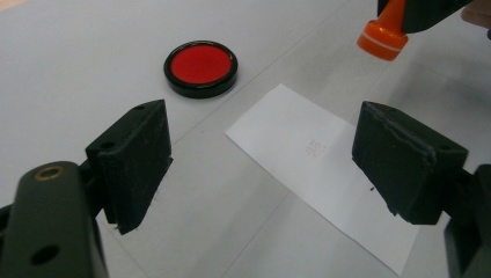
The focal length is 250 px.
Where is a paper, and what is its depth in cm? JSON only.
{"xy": [293, 137], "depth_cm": 20.2}
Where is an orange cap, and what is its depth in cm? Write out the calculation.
Pixel: (382, 39)
Edges: (377, 20), (407, 41)
Size in the image = √((407 − 377)² + (41 − 20)²) = 37 px
Actual size ≈ 2.1 cm
Depth = focal length × actual size / size in the image = 250 × 2.1 / 37 = 14.2 cm
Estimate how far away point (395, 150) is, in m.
0.079
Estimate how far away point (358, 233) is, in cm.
16.0
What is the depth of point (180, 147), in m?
0.194
